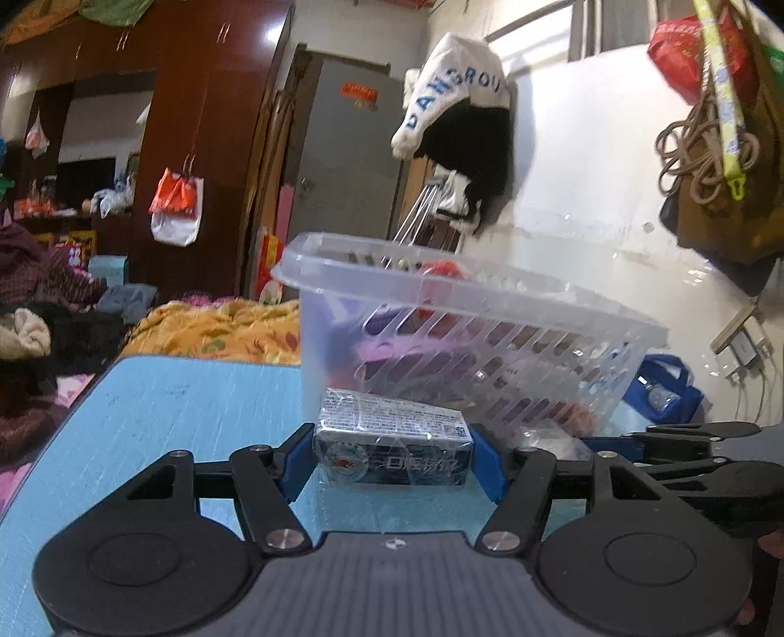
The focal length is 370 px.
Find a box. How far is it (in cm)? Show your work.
Pixel: (392, 441)
Opposite edges: (315, 434), (471, 452)
Apparent span = √((471 - 315)² + (452 - 434)²) = 157 px
Actual span ≈ 5.8 cm
Distance from the camera = focal length · actual span / apparent span = 370 · 5.8 / 157 = 13.7 cm
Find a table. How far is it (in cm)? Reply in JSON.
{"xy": [162, 422], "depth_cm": 22.4}
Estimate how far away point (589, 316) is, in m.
0.195
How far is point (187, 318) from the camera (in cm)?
103.9
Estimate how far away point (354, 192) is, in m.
2.544
